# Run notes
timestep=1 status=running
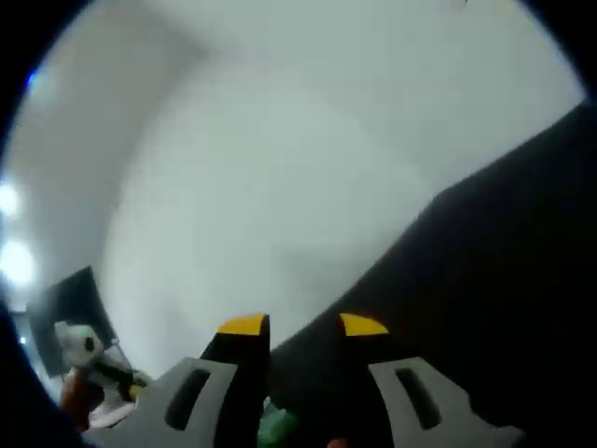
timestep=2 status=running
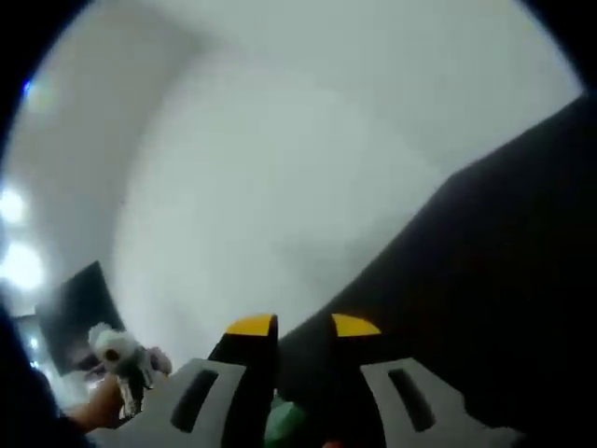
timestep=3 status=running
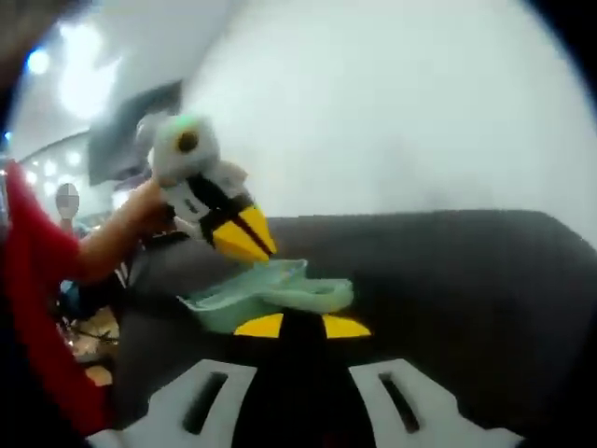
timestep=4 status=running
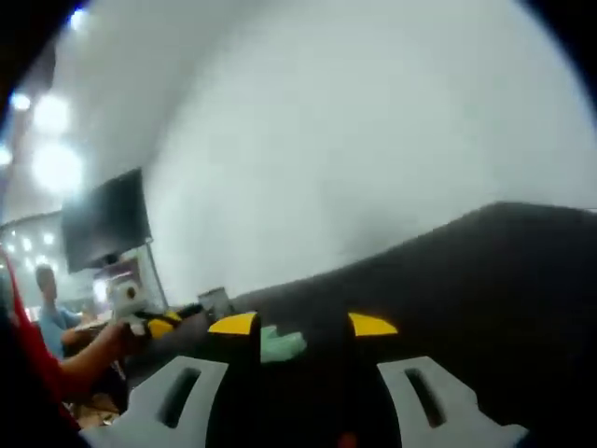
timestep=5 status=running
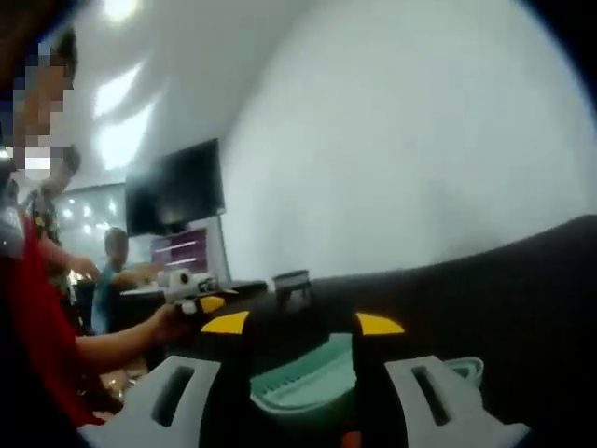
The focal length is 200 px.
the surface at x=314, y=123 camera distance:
90.5 cm
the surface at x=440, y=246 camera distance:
49.5 cm
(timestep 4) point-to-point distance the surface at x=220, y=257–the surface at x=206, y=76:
130.8 cm
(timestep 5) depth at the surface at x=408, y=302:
29.5 cm
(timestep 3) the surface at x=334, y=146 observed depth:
69.0 cm
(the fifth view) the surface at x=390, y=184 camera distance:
62.7 cm
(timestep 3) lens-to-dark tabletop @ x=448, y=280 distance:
17.6 cm
